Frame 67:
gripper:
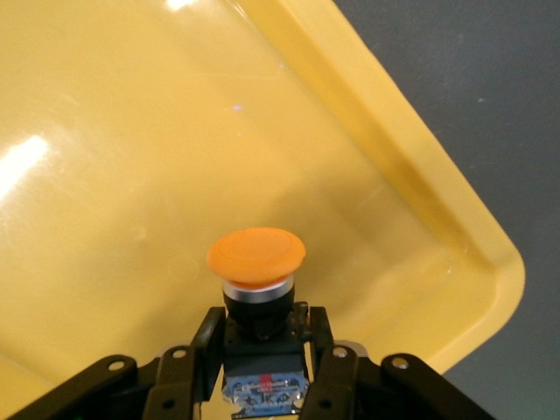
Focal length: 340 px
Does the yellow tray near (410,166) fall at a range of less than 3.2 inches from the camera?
No.
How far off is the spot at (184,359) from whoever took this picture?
4.4 inches.
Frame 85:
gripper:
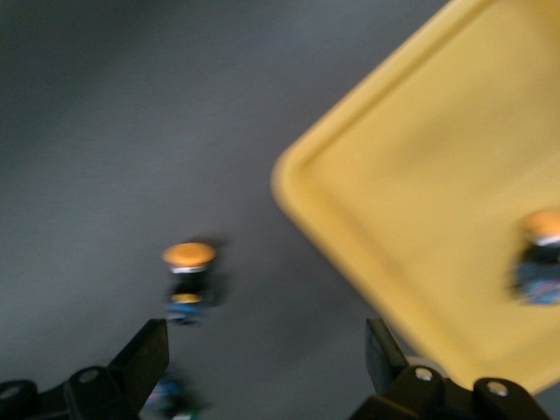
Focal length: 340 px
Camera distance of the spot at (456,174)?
11.9 inches.
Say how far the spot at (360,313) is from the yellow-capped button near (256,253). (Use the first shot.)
3.7 inches.
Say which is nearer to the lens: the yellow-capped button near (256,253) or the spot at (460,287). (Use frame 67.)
The yellow-capped button near (256,253).
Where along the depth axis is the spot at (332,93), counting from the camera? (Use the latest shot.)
11.5 inches.
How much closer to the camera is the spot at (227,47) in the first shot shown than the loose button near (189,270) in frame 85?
6.9 inches.
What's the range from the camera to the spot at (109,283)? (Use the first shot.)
7.0 inches.
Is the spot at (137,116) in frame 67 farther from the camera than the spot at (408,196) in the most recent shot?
No.
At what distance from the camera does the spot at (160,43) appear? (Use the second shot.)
11.5 inches.
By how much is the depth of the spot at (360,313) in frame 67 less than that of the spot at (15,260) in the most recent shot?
6.8 inches.
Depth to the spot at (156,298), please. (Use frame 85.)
14.6 inches.
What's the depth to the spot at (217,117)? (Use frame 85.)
12.1 inches.
